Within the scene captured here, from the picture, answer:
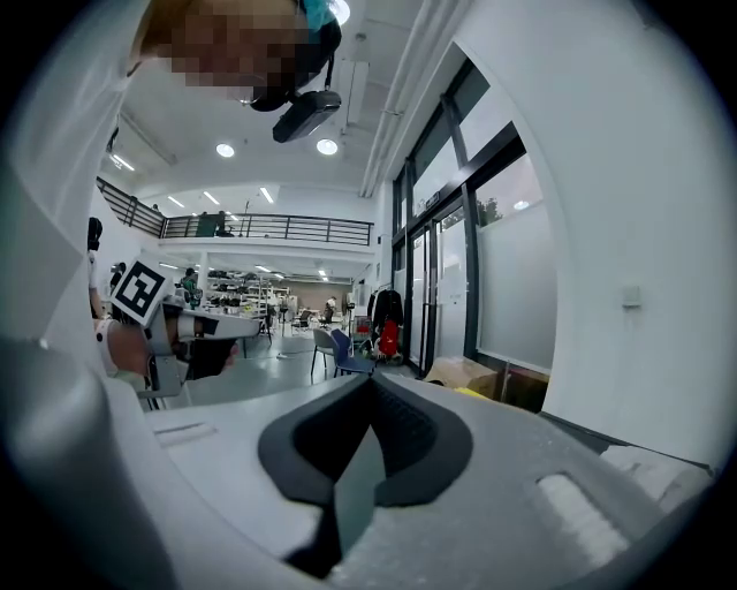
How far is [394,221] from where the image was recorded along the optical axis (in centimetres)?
427.7

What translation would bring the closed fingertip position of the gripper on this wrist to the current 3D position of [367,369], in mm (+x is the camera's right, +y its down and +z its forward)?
(9, 856, 1760)

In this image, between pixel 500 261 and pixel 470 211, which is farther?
pixel 470 211

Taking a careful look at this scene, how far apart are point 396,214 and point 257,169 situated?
475.2 cm

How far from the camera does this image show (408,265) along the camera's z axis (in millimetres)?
3163

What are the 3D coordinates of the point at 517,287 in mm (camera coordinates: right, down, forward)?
(1205, -11, 1152)

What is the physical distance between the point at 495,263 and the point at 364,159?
4.766m

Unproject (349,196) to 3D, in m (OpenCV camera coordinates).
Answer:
(-0.600, -3.040, 5.330)

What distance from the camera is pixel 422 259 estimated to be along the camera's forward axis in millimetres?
2777

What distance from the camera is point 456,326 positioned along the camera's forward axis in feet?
6.071

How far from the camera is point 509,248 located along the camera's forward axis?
4.052ft

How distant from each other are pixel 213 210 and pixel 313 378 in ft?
25.275

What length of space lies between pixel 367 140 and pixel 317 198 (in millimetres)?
2363

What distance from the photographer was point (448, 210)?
2048mm

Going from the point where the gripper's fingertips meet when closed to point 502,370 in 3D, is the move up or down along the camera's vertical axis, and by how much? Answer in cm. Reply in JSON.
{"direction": "down", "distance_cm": 63.7}

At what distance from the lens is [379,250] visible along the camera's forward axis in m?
4.417

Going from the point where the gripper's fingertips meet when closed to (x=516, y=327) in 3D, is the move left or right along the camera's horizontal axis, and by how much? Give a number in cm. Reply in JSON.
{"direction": "right", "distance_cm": 119.9}

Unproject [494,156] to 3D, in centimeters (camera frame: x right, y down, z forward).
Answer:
(117.2, -122.8, 116.6)

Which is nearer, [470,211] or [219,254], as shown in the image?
[470,211]

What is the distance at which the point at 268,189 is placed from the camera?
202.01 inches

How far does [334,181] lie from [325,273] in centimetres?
304.6

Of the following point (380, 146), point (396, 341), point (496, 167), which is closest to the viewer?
point (496, 167)

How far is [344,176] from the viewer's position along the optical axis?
4925 mm

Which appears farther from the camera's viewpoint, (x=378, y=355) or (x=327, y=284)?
(x=327, y=284)

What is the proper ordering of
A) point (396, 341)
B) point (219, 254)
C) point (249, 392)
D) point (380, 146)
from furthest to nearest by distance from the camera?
point (219, 254), point (380, 146), point (396, 341), point (249, 392)

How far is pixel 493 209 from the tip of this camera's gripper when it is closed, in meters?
1.967

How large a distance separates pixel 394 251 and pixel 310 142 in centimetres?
386.8
